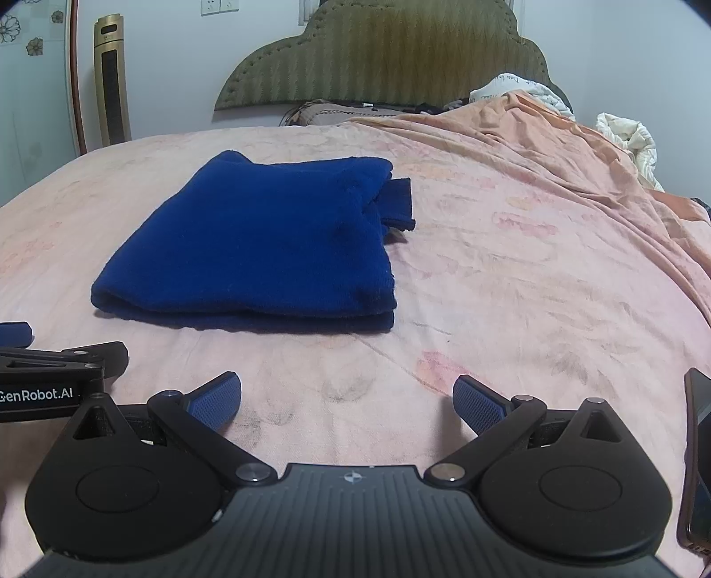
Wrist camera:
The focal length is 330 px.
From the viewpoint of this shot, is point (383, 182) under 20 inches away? Yes.
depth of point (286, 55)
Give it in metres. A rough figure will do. About 1.15 metres.
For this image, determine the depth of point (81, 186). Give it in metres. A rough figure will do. About 0.41 metres.
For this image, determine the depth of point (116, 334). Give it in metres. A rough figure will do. About 0.18 metres.
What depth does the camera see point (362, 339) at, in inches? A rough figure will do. About 7 inches.
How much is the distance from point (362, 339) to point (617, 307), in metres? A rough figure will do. About 0.22 metres.
